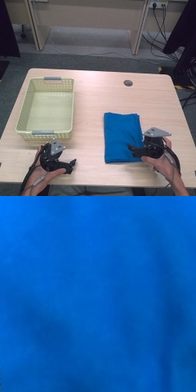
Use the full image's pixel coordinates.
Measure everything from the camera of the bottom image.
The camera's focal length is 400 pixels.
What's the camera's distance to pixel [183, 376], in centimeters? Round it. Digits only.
13
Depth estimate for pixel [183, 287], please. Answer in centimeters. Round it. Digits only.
15
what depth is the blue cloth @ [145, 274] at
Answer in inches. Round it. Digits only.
6
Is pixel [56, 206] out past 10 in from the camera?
No.
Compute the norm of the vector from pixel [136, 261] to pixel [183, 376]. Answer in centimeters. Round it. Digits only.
5
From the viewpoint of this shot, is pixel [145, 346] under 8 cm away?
No.
